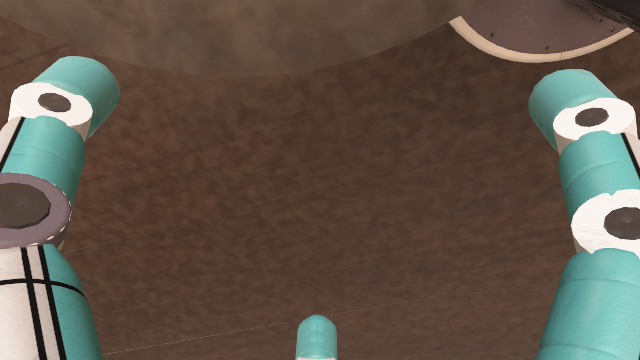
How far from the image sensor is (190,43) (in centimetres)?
47.3

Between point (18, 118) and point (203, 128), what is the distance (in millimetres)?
1141

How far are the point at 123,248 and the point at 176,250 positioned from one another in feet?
0.65

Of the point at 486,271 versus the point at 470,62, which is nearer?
the point at 470,62

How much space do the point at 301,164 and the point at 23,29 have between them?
809 mm

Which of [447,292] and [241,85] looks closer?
[241,85]

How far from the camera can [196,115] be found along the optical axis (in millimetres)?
1142

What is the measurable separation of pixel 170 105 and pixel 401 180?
733 mm

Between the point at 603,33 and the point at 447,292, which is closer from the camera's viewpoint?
the point at 603,33

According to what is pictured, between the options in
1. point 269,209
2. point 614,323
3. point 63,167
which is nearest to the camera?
point 614,323

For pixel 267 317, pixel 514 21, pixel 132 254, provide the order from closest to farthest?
pixel 514 21
pixel 132 254
pixel 267 317

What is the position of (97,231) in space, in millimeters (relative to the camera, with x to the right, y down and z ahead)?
(-805, 186, 1427)

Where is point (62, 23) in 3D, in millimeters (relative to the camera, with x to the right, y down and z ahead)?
(-302, -183, 462)

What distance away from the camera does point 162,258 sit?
1503 mm

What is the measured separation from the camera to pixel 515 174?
4.063 feet

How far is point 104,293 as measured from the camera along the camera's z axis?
1637 mm

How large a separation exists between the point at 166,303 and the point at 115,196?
57.8 cm

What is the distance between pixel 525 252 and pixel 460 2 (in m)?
1.25

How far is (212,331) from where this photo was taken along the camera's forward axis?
178.1 centimetres

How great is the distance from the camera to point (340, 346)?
5.999 ft

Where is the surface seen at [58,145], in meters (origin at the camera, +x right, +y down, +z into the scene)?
(-0.048, -0.006, 0.072)

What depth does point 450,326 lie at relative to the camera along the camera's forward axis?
1.72 meters

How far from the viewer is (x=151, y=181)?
1287 mm
